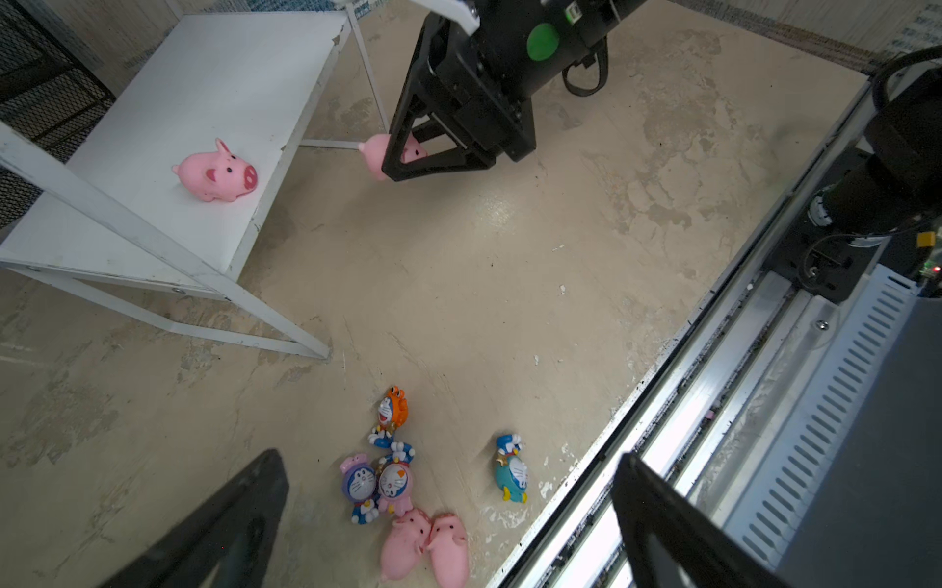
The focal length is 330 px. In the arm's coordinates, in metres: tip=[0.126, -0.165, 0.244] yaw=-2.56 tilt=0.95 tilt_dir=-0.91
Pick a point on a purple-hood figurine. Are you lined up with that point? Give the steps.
Purple-hood figurine: at (359, 484)
Where the gripper would land, going straight down: (476, 468)
Offset right in the image ~ -0.101 m
Offset up in the image ~ -0.009 m
Image right, in the arm's axes = (cos(yaw), sin(yaw)) = (cos(-2.56), sin(-2.56)) = (-0.836, -0.549)
Image up, in the arm's axes = (-sin(yaw), cos(yaw)) = (0.549, -0.836)
Move = offset right * image right + offset up * image up = -0.101 * (-0.836, -0.549) + (-0.009) * (0.549, -0.836) = (0.079, 0.063) m
New position = tip + move = (0.126, -0.165) + (0.079, 0.063) = (0.205, -0.102) m
Distance to move = sqrt(0.079**2 + 0.063**2) = 0.101 m
Lined up (within 0.02 m)? 0.101 >= 0.02, so no
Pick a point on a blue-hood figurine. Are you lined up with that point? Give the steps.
Blue-hood figurine: at (511, 471)
Where the gripper would land, going straight down: (476, 468)
Offset right in the image ~ 0.030 m
Offset up in the image ~ -0.002 m
Image right, in the arm's axes = (cos(yaw), sin(yaw)) = (cos(-2.56), sin(-2.56)) = (-0.836, -0.549)
Image up, in the arm's axes = (-sin(yaw), cos(yaw)) = (0.549, -0.836)
Move = offset right * image right + offset up * image up = 0.030 * (-0.836, -0.549) + (-0.002) * (0.549, -0.836) = (-0.026, -0.015) m
New position = tip + move = (0.126, -0.165) + (-0.026, -0.015) = (0.100, -0.180) m
Distance to move = sqrt((-0.026)**2 + (-0.015)**2) = 0.030 m
Lined up (within 0.02 m)? 0.030 >= 0.02, so no
